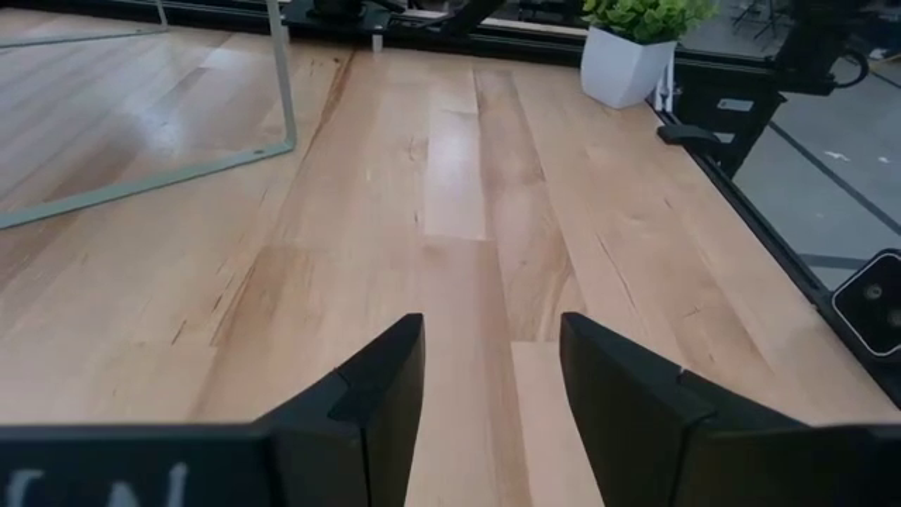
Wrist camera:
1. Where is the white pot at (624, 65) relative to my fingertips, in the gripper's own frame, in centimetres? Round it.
16cm to the right / 8cm up / 39cm forward
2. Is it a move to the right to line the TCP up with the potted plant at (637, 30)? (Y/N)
Y
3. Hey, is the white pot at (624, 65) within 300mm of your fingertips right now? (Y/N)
N
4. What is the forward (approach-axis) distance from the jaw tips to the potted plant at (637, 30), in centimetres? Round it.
37cm
